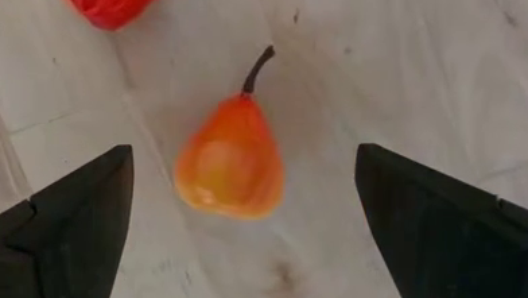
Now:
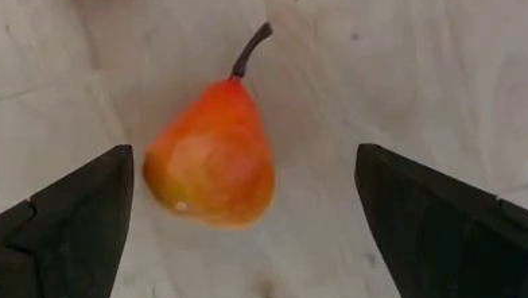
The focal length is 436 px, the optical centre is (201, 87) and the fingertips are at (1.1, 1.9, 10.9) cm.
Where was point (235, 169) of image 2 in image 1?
[249, 169]
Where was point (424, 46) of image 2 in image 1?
[409, 55]
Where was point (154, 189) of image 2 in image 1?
[183, 188]
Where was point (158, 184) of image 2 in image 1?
[186, 183]
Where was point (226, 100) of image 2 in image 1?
[239, 112]
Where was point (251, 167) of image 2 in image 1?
[261, 168]
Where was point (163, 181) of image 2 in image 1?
[191, 181]
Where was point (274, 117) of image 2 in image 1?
[281, 123]
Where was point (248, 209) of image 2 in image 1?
[262, 202]
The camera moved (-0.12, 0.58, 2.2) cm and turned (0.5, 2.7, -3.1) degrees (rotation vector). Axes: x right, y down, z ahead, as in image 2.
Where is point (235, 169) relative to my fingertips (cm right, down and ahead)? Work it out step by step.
Match in image 1: (249, 169)
Lens distortion: small
Without the rotation = (249, 169) rotated by (-0.5, -2.7, 3.1) degrees = (224, 175)
Disparity in x = 224 - 235 = -11 px
Pixels from centre = 224 - 201 = 23 px
Depth = (focal length * move right - pixels from centre * move ahead) / disparity = (436 * (-0.12) - 23 * 2.2) / (-11) = (-52.32 - 50.6) / (-11) = -102.92 / (-11) = 9.4 cm
Right of the camera = (x - centre x) * depth / focal length = (235 - 201) * 9.4 / 436 = 0.7 cm
Down from the camera = (y - centre y) * depth / focal length = (169 - 87) * 9.4 / 436 = 1.8 cm
From the fingertips = (right, down, depth) - fingertips = (0.7, 1.8, 9.4) - (1.1, 1.9, 10.9) = (-0.4, -0.1, -1.5) cm
Would the fingertips close on that exact spot? yes
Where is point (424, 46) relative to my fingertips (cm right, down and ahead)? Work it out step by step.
Match in image 1: (409, 55)
Lens distortion: small
Without the rotation = (409, 55) rotated by (-0.5, -2.7, 3.1) degrees = (386, 70)
Disparity in x = 386 - 424 = -38 px
Pixels from centre = 386 - 201 = 185 px
Depth = (focal length * move right - pixels from centre * move ahead) / disparity = (436 * (-0.12) - 185 * 2.2) / (-38) = (-52.32 - 407) / (-38) = -459.32 / (-38) = 12.1 cm
Right of the camera = (x - centre x) * depth / focal length = (424 - 201) * 12.1 / 436 = 6.2 cm
Down from the camera = (y - centre y) * depth / focal length = (46 - 87) * 12.1 / 436 = -1.1 cm
From the fingertips = (right, down, depth) - fingertips = (6.2, -1.1, 12.1) - (1.1, 1.9, 10.9) = (5.1, -3.0, 1.2) cm
Would the fingertips close on that exact spot? no
